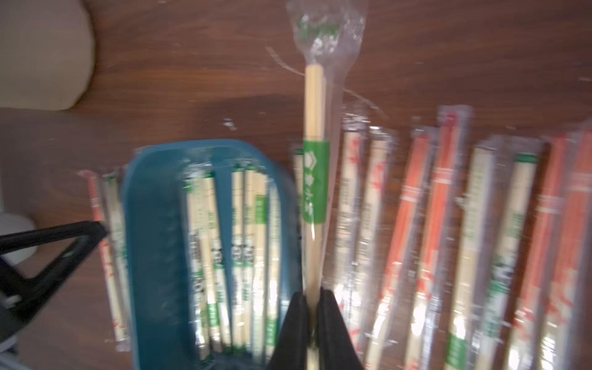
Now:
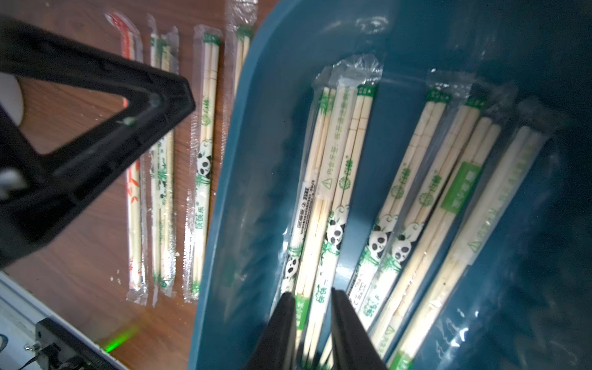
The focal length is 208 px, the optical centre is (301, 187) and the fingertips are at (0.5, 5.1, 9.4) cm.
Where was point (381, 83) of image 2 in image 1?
[214, 169]
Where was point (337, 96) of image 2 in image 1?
[193, 182]
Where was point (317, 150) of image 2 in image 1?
[192, 212]
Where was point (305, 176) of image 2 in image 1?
[189, 229]
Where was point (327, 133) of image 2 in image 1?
[194, 202]
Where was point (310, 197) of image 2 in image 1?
[197, 239]
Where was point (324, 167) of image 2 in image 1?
[198, 220]
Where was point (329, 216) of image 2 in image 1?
[210, 246]
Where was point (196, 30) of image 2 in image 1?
[128, 165]
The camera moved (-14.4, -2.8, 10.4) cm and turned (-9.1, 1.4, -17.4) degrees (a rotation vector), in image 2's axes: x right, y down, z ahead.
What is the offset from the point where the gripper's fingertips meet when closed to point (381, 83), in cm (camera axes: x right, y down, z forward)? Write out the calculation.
Match in image 1: (214, 169)
Lens distortion: small
Without the rotation = (214, 169) rotated by (9.1, -1.4, 17.4) degrees = (220, 108)
Parallax in x = 220 - 381 = -161 px
Pixels from centre = 220 - 301 = -81 px
Depth = (focal length * move right - pixels from centre * move ahead) / parallax = (208 * (-14.4) - (-81) * 10.4) / (-161) = (-2995.2 - (-842.4)) / (-161) = -2152.8 / (-161) = 13.4 cm
Right of the camera ≈ 5.1 cm
Down from the camera ≈ -6.3 cm
Offset = (right, down, depth) - fingertips = (5.1, -6.3, 13.4) - (0.5, 5.1, 9.4) = (4.6, -11.4, 4.0) cm
Is that point where the fingertips would close? no
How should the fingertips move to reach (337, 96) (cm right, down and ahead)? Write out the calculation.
Match in image 1: (193, 182)
Lens distortion: small
Without the rotation = (193, 182) rotated by (9.1, -1.4, 17.4) degrees = (195, 114)
Parallax in x = 195 - 337 = -142 px
Pixels from centre = 195 - 301 = -106 px
Depth = (focal length * move right - pixels from centre * move ahead) / parallax = (208 * (-14.4) - (-106) * 10.4) / (-142) = (-2995.2 - (-1102.4)) / (-142) = -1892.8 / (-142) = 13.3 cm
Right of the camera ≈ 2.3 cm
Down from the camera ≈ -5.5 cm
Offset = (right, down, depth) - fingertips = (2.3, -5.5, 13.3) - (0.5, 5.1, 9.4) = (1.8, -10.6, 3.9) cm
Is that point where the fingertips would close? no
